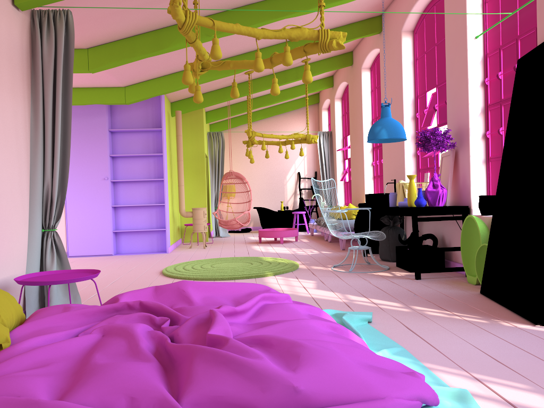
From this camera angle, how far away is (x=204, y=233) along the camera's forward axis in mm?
9561

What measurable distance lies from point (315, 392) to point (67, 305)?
168 centimetres

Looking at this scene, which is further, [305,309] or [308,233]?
[308,233]

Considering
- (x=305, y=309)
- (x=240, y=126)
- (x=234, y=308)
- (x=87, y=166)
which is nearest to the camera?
(x=234, y=308)

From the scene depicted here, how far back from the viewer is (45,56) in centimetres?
423

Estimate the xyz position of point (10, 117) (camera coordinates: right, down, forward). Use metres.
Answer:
(-2.12, -0.75, 3.83)

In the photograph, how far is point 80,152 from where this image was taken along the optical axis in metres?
8.66

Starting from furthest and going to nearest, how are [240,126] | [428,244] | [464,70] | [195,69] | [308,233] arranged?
[240,126], [308,233], [428,244], [464,70], [195,69]

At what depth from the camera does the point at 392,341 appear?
311 centimetres

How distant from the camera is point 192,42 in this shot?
13.5ft

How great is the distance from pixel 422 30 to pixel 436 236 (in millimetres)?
3159

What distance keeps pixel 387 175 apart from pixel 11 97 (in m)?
6.06

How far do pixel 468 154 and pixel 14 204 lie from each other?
467 centimetres

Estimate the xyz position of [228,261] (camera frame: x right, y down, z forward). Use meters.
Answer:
(-0.65, 0.78, 7.02)

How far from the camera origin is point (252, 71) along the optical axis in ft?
30.8

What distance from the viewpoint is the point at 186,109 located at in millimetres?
10032

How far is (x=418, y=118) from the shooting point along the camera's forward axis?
289 inches

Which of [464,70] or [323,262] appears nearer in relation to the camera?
[464,70]

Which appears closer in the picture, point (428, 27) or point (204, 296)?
point (204, 296)

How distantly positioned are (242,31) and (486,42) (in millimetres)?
3011

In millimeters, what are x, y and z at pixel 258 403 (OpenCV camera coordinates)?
(-44, 625, 1518)

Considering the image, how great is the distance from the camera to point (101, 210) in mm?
8711

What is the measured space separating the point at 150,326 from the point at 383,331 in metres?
1.83
